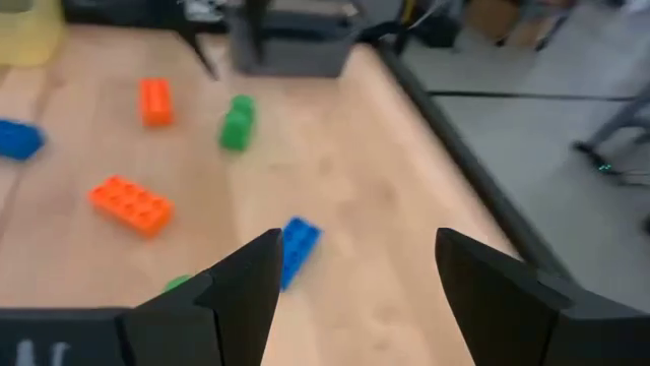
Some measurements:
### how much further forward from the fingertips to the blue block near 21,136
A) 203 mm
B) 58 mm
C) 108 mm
A

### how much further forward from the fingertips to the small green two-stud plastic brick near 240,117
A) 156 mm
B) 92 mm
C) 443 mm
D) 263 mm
D

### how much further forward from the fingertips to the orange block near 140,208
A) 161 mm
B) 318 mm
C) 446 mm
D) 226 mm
A

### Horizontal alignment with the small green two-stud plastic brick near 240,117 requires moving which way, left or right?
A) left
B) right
A

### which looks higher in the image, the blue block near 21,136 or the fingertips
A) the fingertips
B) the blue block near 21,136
B

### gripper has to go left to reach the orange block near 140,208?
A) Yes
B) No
A

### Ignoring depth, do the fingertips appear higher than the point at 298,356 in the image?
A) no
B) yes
B

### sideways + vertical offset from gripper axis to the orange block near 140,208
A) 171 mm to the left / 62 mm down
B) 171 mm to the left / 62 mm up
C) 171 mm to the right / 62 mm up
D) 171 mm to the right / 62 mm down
A

